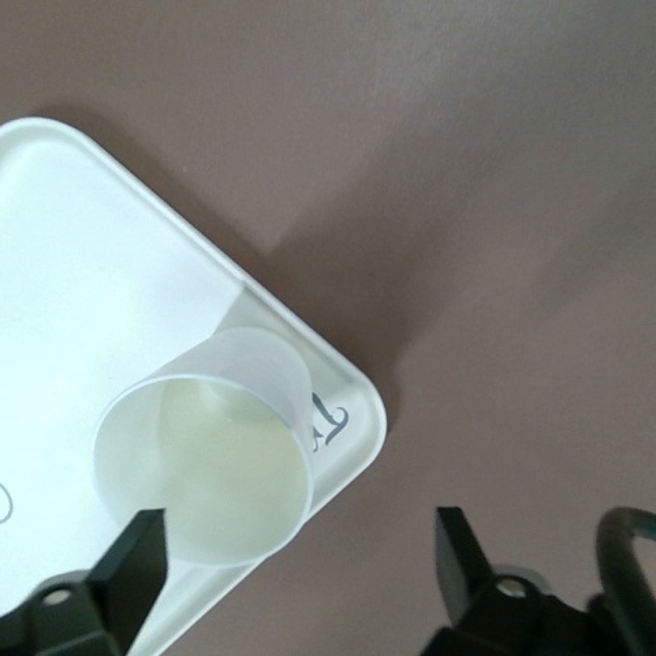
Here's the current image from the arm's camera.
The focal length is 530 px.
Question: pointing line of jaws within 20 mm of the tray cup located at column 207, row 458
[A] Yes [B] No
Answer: [B]

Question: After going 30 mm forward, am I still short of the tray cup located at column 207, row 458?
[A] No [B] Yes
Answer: [B]

